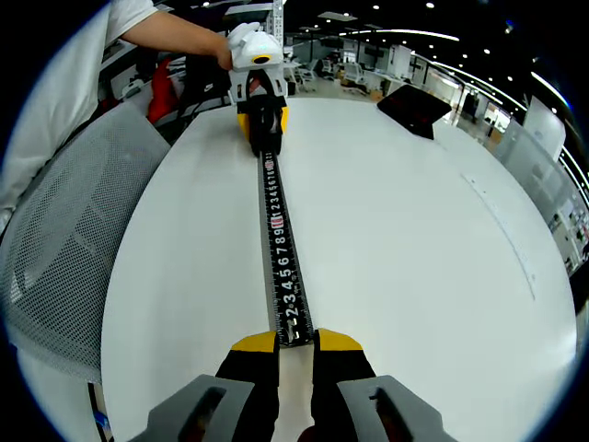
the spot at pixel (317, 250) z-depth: 16.6 centimeters.
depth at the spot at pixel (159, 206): 20.1 centimeters.
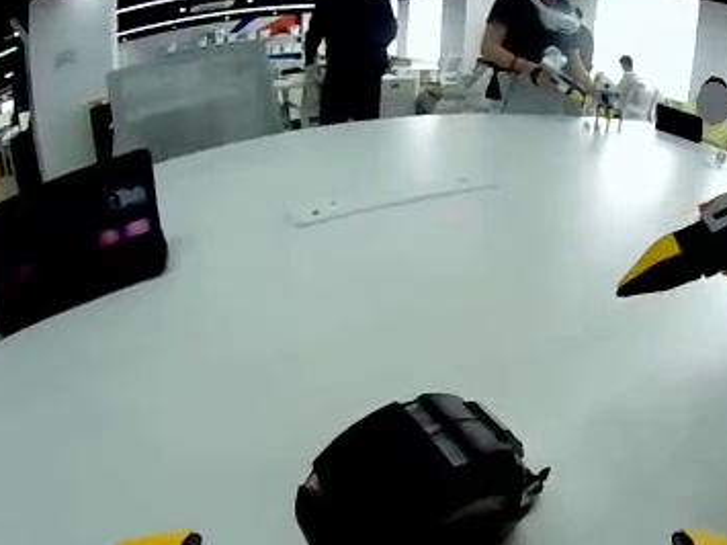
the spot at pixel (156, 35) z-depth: 506.0 centimeters.
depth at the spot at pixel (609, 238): 45.6 centimeters.
